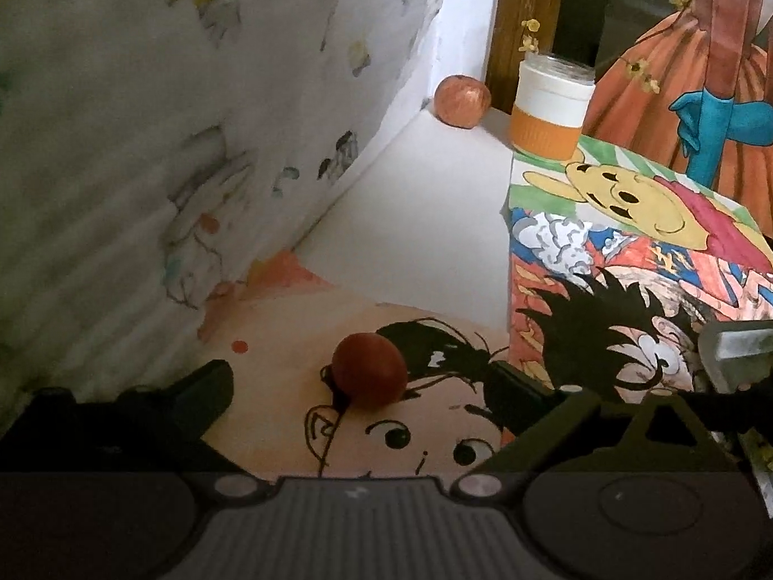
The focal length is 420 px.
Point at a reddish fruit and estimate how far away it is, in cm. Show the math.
Pixel: (368, 365)
Endpoints: (331, 370), (407, 370)
Size in the image = 407 - 331 = 76 px
Physical size: about 3.0 cm
Depth = focal length * physical size / size in the image = 420 * 3.0 / 76 = 16.6 cm
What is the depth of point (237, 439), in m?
0.143
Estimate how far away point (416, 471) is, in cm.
14.3
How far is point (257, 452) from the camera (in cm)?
14.1
